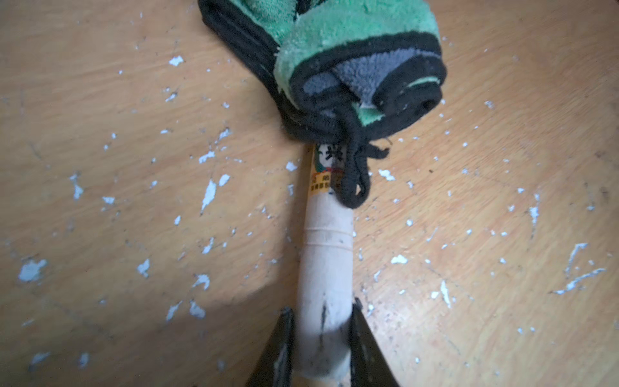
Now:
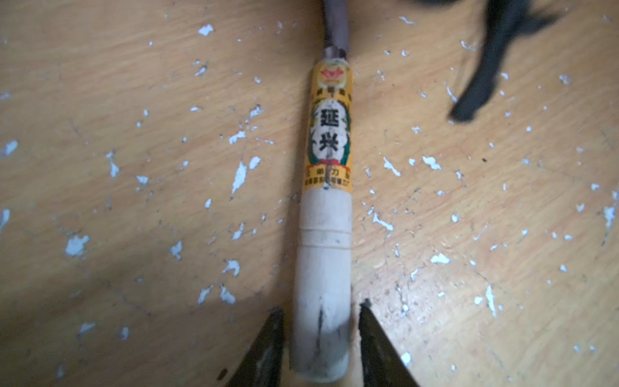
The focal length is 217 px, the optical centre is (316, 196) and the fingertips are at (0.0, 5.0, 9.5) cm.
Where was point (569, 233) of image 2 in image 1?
[504, 230]
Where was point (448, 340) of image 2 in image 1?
[411, 334]
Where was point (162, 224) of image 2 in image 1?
[128, 243]
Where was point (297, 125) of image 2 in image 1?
[264, 145]
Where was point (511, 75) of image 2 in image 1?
[447, 101]
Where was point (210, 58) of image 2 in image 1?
[180, 86]
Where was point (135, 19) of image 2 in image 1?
[105, 50]
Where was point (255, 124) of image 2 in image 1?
[224, 145]
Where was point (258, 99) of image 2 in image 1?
[227, 122]
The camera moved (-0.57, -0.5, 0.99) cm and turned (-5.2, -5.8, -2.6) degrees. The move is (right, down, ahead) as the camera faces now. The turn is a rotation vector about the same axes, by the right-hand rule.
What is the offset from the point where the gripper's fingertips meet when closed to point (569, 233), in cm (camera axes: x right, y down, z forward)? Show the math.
Match in image 1: (504, 230)
Lens distortion: small
Corrected for the turn = (504, 230) rotated by (5.2, 5.8, 2.6) degrees = (542, 222)
Disparity in x = 542 − 569 = -27 px
Pixels from centre = 542 − 316 = 226 px
Depth = (focal length × move right − pixels from centre × move ahead) ÷ disparity = (217 × (-0.57) − 226 × 0.99) ÷ (-27) = (-123.69 − 223.74) ÷ (-27) = -347.43 ÷ (-27) = 12.9 cm
Right of the camera = (x − centre x) × depth ÷ focal length = (569 − 316) × 12.9 ÷ 217 = 15.0 cm
Down from the camera = (y − centre y) × depth ÷ focal length = (233 − 196) × 12.9 ÷ 217 = 2.2 cm
From the fingertips = (right, down, depth) − fingertips = (15.0, 2.2, 12.9) − (0.0, 5.0, 9.5) = (15.0, -2.8, 3.4) cm
Between the fingers? no
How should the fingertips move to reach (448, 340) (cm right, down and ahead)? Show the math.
Match in image 1: (411, 334)
Lens distortion: small
Corrected for the turn = (411, 334) rotated by (5.2, 5.8, 2.6) degrees = (426, 318)
Disparity in x = 426 − 448 = -22 px
Pixels from centre = 426 − 316 = 110 px
Depth = (focal length × move right − pixels from centre × move ahead) ÷ disparity = (217 × (-0.57) − 110 × 0.99) ÷ (-22) = (-123.69 − 108.9) ÷ (-22) = -232.59 ÷ (-22) = 10.6 cm
Right of the camera ≈ 6.4 cm
Down from the camera ≈ 6.6 cm
From the fingertips = (right, down, depth) − fingertips = (6.4, 6.6, 10.6) − (0.0, 5.0, 9.5) = (6.4, 1.6, 1.1) cm
Between the fingers? no
